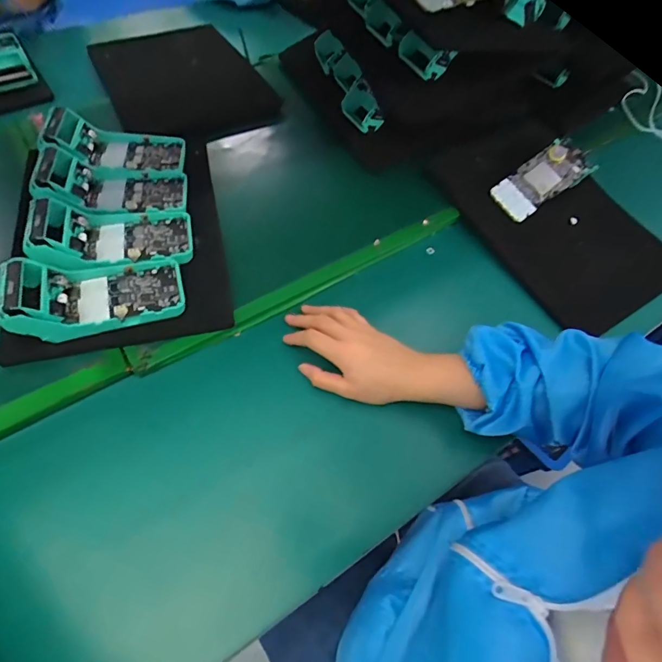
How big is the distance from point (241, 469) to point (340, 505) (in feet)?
0.459

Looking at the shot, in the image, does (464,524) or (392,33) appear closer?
(464,524)

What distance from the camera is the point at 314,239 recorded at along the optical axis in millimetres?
818

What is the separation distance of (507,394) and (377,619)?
25.9 centimetres

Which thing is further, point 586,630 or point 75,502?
point 75,502

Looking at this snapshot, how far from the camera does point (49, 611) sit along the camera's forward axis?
1.406 ft

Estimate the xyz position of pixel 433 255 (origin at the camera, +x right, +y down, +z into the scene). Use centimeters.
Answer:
(14.9, -11.0, 58.9)

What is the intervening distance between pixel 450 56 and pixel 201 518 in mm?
699

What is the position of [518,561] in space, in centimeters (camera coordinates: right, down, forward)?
(13.1, 16.1, 28.3)

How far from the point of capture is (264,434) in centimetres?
53.7

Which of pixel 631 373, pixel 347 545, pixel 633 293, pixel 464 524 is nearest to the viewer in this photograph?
pixel 631 373

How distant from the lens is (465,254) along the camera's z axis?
597mm

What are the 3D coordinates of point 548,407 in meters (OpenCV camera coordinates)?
(0.222, 0.079, 0.414)

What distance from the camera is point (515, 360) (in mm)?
424

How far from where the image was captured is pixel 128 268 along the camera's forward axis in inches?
19.02

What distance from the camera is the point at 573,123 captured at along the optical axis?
817mm

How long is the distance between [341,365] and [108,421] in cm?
29.4

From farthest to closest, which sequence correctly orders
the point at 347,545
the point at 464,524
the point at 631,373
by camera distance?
the point at 347,545 > the point at 464,524 > the point at 631,373

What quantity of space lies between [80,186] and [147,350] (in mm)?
239

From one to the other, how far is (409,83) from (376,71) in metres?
0.077

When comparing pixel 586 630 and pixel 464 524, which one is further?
pixel 464 524

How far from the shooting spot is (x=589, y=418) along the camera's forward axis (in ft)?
1.258

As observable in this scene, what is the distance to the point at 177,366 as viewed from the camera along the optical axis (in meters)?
0.502
